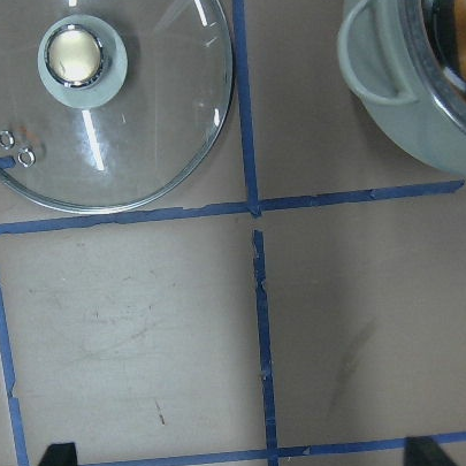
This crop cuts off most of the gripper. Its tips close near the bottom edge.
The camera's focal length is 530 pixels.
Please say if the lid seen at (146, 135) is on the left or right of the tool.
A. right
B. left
B
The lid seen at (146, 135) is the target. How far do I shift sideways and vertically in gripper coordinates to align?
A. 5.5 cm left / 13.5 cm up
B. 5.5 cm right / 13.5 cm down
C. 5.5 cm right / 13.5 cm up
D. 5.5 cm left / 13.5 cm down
A
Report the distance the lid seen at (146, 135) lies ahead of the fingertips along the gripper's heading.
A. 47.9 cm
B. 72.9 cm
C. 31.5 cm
C
